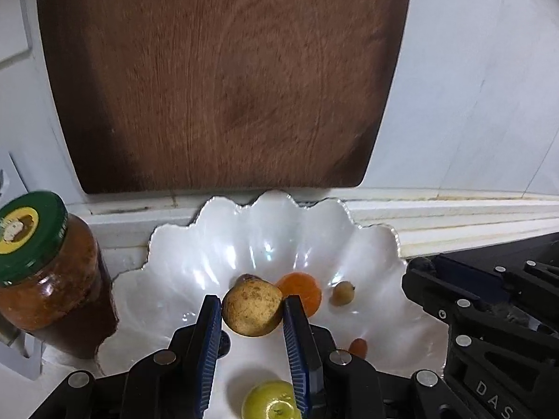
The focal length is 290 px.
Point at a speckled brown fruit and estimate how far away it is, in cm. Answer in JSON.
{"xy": [251, 308], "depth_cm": 11.5}
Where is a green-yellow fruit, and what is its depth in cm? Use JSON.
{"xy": [273, 411], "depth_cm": 16.8}
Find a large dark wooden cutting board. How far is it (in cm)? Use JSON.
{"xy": [227, 51], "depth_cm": 16.7}
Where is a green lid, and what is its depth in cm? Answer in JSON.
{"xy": [24, 237], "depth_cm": 14.4}
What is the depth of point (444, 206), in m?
0.33
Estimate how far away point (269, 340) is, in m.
0.25
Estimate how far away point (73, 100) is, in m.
0.17
